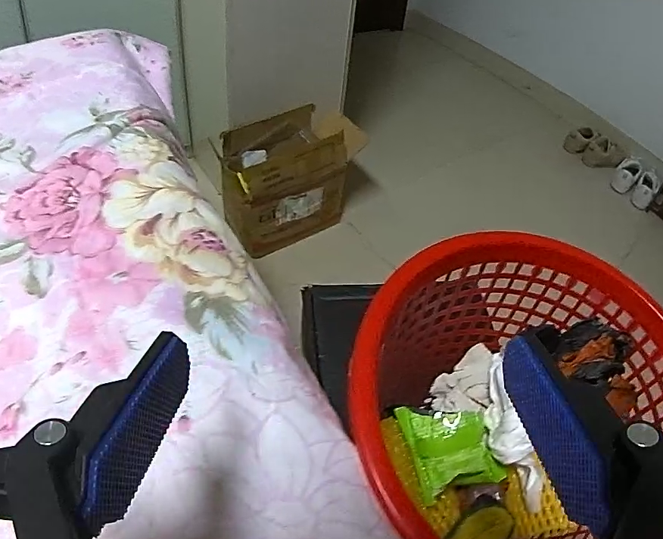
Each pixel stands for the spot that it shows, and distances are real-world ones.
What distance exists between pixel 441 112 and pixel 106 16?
1197 millimetres

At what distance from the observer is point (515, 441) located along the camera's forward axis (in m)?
0.23

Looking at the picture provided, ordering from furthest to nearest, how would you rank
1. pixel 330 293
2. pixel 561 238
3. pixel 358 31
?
pixel 358 31 > pixel 561 238 > pixel 330 293

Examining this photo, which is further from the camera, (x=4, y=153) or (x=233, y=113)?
(x=233, y=113)

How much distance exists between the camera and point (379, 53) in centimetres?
190.1

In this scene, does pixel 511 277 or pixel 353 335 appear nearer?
pixel 511 277

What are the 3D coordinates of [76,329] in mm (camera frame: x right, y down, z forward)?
(-103, 27, 169)

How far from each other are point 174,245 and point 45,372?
0.275 ft

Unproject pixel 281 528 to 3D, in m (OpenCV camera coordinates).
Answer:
(-0.016, 0.084, 0.133)

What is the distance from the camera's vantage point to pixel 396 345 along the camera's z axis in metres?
0.25

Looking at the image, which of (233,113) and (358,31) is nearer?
(233,113)

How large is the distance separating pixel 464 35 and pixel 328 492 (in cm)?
224.9

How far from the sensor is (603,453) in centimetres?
6.8

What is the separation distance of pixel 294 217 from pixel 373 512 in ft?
3.15

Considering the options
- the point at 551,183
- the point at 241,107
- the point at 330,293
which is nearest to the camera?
the point at 330,293

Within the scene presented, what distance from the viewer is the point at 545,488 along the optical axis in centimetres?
22.3

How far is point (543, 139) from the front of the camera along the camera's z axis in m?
1.56

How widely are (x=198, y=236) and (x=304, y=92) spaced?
91.9 centimetres

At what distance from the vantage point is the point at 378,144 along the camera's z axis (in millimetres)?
1436

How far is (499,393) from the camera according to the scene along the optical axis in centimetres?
24.8

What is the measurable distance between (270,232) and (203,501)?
0.95m

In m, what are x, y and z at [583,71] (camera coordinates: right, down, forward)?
(1.019, -0.772, 1.554)

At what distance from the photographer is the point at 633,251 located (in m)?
1.22
